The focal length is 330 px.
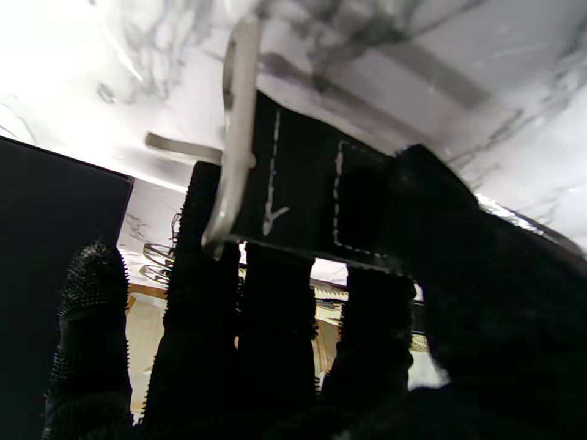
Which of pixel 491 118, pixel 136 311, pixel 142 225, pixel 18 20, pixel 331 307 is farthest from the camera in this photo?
pixel 136 311

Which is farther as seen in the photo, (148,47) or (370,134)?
(370,134)

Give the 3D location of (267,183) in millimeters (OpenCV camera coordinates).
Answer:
(-6, -8, 77)

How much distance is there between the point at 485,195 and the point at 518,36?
7.4 centimetres

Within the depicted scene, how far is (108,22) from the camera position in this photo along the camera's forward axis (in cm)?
7.1

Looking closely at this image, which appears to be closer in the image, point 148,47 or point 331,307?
point 148,47

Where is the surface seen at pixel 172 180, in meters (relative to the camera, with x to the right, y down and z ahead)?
(-0.053, -0.017, 0.142)

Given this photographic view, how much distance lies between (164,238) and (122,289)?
12.6 cm

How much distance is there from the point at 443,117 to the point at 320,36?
42 mm

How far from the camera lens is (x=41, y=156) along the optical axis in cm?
12.2

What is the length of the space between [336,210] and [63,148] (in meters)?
0.111

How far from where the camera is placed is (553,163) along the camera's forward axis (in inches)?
4.41

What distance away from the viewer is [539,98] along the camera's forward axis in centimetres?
8.7

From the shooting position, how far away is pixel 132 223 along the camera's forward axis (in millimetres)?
203

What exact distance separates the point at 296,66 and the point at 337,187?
0.102ft

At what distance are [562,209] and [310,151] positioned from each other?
114 mm

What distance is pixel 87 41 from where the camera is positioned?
0.251 feet

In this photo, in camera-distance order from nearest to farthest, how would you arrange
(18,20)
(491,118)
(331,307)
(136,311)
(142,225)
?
1. (18,20)
2. (491,118)
3. (142,225)
4. (331,307)
5. (136,311)

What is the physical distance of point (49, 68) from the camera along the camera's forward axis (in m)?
0.084

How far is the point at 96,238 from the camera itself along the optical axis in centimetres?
12.8

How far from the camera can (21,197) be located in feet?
0.377

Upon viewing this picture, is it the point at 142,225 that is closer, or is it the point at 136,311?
the point at 142,225

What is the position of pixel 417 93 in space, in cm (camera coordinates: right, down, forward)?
(3.1, -3.2, 8.8)
